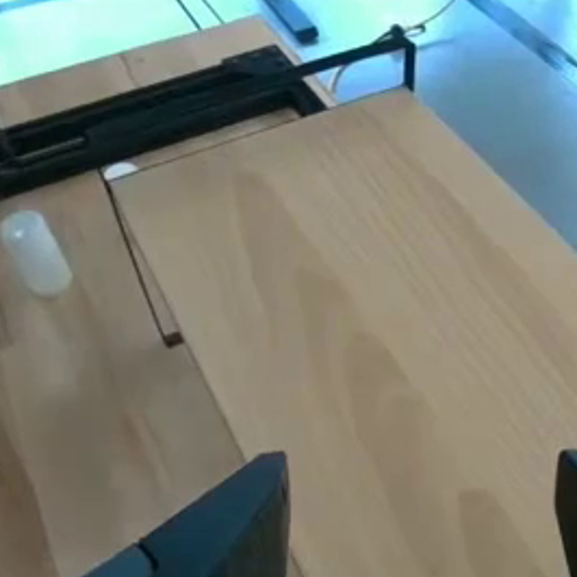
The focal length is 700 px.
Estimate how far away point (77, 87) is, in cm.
71.1
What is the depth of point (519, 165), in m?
1.927
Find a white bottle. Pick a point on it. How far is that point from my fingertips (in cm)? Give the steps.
Where the fingertips would meet: at (437, 478), depth: about 10.9 cm
White bottle: at (29, 239), depth: about 51.2 cm
Forward = object depth - fingertip depth = 51.2 - 10.9 = 40.3 cm
Right of the fingertips: about -26.0 cm
Down from the fingertips: about -10.5 cm
Total distance = sqrt(forward^2 + right^2 + down^2) = sqrt(40.3^2 + (-26.0)^2 + (-10.5)^2) = 49.1 cm
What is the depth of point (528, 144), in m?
1.979
